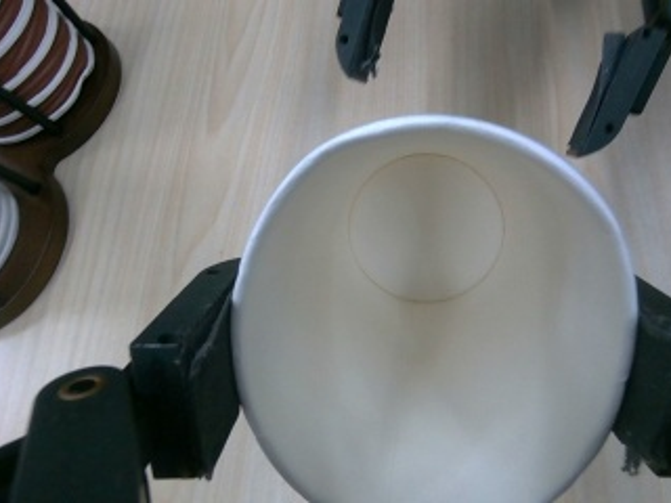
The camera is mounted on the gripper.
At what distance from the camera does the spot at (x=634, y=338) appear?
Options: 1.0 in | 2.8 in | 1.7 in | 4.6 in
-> 2.8 in
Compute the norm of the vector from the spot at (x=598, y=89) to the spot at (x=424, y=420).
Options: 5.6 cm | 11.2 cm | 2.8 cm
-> 11.2 cm
